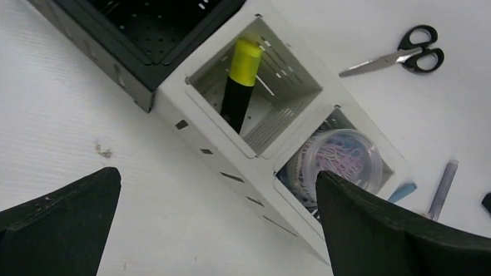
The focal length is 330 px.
Prompt: Please estimate the fingertips' distance from the grey pen.
Response: Roughly 41.2 cm.

Prompt: Please estimate the fingertips' distance from the scissors.
Response: Roughly 38.7 cm.

Prompt: Please estimate the fingertips' distance from the yellow highlighter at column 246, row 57.
Response: Roughly 14.4 cm.

